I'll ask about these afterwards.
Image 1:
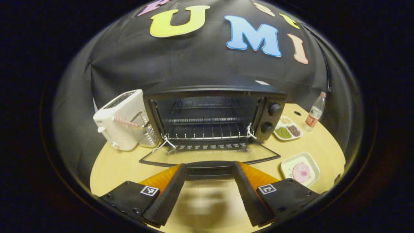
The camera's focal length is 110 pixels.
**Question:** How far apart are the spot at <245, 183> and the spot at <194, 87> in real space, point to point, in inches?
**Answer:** 7.9

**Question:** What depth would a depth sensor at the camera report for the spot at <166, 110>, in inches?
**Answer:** 11.8

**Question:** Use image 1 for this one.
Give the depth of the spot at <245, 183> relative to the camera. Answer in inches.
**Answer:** 3.2

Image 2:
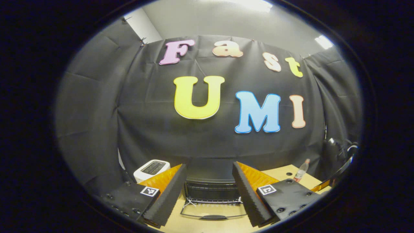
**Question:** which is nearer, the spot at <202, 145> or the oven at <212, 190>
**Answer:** oven at <212, 190>

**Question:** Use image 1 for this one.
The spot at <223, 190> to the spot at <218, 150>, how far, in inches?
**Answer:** 5.6

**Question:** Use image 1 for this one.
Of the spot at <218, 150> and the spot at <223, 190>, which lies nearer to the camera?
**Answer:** spot at <223, 190>

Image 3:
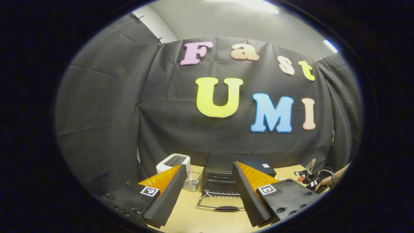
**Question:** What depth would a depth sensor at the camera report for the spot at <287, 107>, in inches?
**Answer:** 24.8

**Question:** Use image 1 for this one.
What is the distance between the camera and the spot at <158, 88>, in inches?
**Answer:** 8.2

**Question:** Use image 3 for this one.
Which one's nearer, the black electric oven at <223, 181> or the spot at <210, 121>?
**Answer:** black electric oven at <223, 181>

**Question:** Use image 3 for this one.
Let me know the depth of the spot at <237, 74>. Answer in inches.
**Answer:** 27.5

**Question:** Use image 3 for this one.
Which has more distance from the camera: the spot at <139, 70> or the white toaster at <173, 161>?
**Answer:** spot at <139, 70>

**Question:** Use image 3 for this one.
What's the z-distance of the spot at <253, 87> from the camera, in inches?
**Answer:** 26.8

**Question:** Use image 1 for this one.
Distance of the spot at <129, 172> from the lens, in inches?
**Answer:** 8.3

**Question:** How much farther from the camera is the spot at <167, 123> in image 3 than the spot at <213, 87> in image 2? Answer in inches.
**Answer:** 4.6

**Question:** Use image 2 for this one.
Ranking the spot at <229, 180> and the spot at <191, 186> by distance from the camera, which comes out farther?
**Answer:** spot at <191, 186>

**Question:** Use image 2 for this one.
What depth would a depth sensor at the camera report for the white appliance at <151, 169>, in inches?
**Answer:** 16.3

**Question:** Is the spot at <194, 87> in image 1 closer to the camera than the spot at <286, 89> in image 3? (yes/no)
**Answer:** Yes.

